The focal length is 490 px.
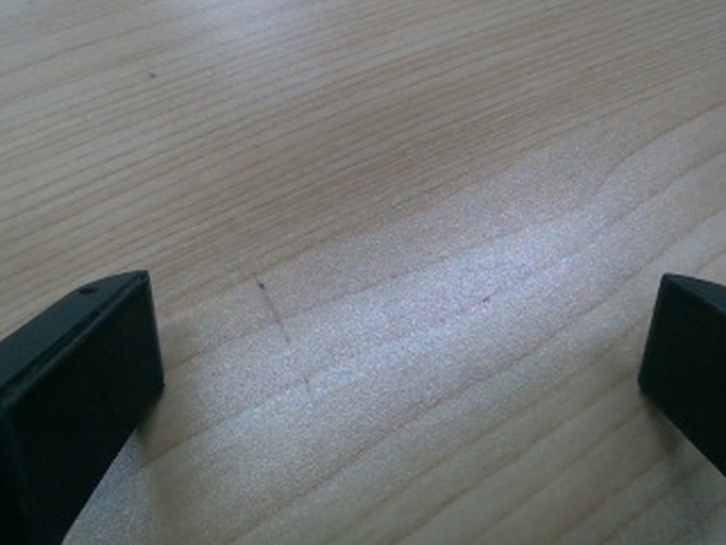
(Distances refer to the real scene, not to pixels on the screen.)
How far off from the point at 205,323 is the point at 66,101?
0.251 ft

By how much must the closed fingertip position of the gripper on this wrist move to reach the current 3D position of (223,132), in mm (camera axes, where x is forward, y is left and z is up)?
(12, 44, 43)

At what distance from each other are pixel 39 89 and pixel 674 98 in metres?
0.17

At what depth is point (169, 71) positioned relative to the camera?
0.439 feet

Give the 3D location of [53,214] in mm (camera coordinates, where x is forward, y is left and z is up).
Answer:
(115, 73, 14)

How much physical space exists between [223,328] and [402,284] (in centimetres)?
4.0

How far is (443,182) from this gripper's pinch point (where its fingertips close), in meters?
0.03

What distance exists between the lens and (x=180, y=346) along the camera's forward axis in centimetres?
10.2

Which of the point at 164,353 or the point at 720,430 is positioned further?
the point at 164,353

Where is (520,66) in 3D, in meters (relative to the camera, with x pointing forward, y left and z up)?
(0.137, -0.044, 0.057)

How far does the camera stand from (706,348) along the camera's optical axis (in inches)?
2.88

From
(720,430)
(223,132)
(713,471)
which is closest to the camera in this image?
(720,430)

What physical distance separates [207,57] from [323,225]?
0.06m

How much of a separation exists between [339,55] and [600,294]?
0.303ft

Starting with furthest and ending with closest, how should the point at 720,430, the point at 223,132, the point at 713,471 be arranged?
the point at 223,132 → the point at 713,471 → the point at 720,430

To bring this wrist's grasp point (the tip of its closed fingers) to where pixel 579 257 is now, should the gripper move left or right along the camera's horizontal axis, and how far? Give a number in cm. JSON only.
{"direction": "right", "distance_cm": 4.1}

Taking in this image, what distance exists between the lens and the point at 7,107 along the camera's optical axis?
0.13 metres

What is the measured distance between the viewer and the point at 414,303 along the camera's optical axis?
4.20 inches

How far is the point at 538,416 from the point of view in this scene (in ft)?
0.32

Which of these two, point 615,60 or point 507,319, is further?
point 615,60

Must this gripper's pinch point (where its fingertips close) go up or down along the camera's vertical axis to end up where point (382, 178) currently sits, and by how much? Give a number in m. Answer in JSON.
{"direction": "up", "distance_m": 0.030}

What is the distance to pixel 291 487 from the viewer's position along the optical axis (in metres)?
0.09

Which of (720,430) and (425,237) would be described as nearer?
(720,430)

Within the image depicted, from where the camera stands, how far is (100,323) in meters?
0.07

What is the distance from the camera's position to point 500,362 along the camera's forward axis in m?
0.10

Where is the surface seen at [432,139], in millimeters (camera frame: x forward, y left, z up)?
(126, -17, 34)

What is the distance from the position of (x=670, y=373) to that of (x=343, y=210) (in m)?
0.07
